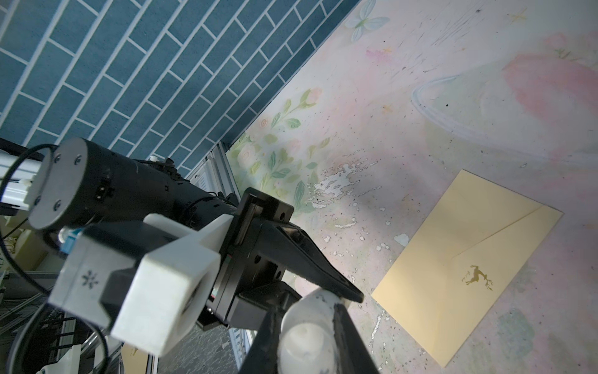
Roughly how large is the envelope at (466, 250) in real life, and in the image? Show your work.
Real span ~ 22.3 cm
Edge pixels: (405, 330), (512, 191)
Apparent span = sqrt((512 - 405)**2 + (330 - 191)**2) = 175 px
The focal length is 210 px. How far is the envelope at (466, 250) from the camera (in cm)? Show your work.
Depth = focal length * real span / apparent span = 210 * 22.3 / 175 = 26.8 cm
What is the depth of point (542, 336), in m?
0.227
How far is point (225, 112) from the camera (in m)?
0.624
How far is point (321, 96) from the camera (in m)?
0.503
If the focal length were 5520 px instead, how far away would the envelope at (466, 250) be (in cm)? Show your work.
Depth = focal length * real span / apparent span = 5520 * 22.3 / 175 = 703.4 cm
